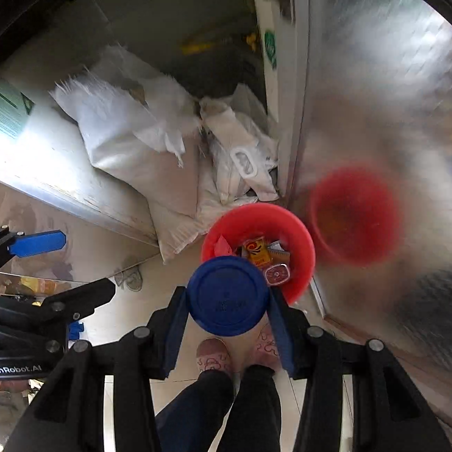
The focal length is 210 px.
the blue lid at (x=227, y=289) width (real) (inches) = 1.6
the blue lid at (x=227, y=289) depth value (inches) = 4.2
